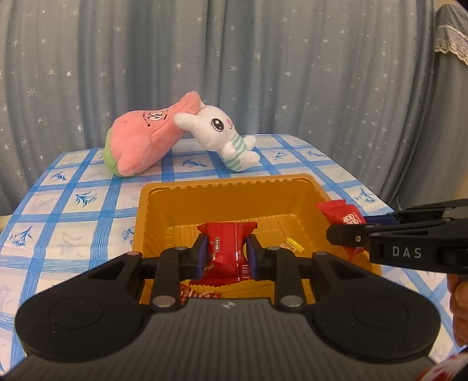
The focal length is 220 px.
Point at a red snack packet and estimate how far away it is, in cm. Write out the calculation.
Position in the image: (227, 249)
Endpoints: (220, 286), (227, 221)
Apparent size = sqrt((227 - 220)^2 + (286 - 221)^2) = 65 px
Physical size: about 4.5 cm
Depth = focal length * physical size / apparent size = 220 * 4.5 / 65 = 15.2 cm
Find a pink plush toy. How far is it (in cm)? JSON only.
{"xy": [140, 141], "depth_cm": 38.5}
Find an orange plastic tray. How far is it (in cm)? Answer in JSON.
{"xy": [228, 187], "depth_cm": 32.0}
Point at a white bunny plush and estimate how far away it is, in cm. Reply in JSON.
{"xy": [225, 137], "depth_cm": 42.6}
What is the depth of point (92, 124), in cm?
56.8
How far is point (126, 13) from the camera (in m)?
0.424
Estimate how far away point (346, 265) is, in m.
0.078
